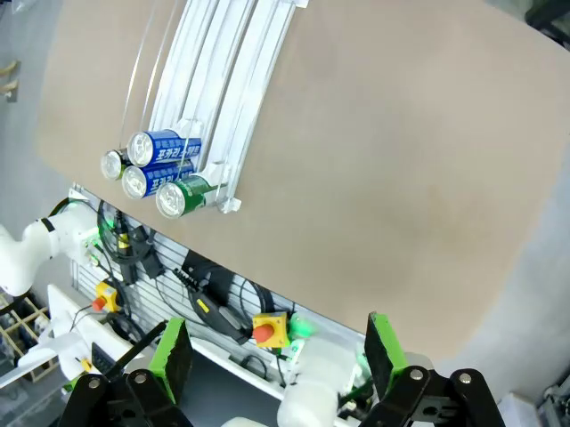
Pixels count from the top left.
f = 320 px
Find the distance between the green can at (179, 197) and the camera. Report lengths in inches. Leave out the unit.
16.9
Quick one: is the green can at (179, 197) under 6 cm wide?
yes
